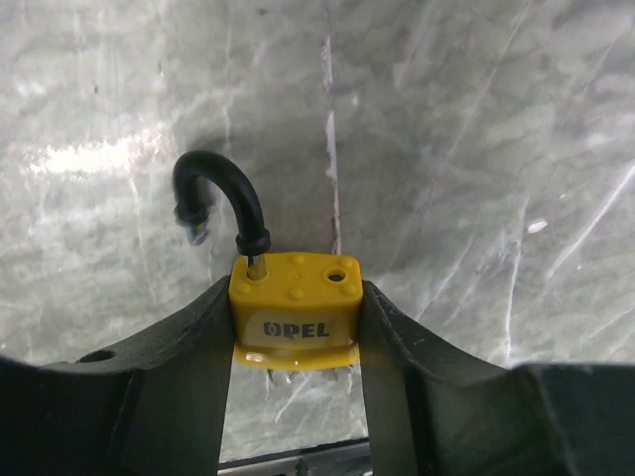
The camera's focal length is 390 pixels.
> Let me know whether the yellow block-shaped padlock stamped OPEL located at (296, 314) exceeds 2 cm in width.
Yes
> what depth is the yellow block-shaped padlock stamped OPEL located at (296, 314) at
12.3 cm
